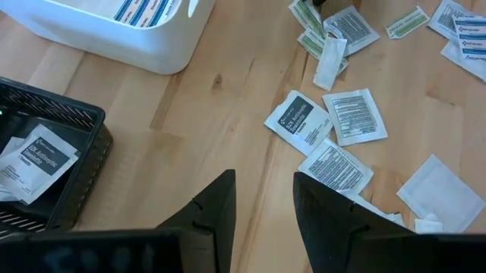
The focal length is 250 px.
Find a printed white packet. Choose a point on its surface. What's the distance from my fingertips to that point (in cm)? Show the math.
Where the fingertips would meet: pixel (268, 181), depth ≈ 11.0 cm
Printed white packet: pixel (331, 165), depth ≈ 23.5 cm
Forward = object depth - fingertip depth = 23.5 - 11.0 = 12.5 cm
Right of the fingertips ≈ 7.2 cm
Down from the fingertips ≈ 0.7 cm
Total distance = √(forward² + right² + down²) = √(12.5² + 7.2² + 0.7²) = 14.4 cm
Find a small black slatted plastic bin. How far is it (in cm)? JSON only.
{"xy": [33, 107], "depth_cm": 21.4}
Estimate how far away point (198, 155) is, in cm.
23.4
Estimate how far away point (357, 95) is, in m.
0.257
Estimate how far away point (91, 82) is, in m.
0.247
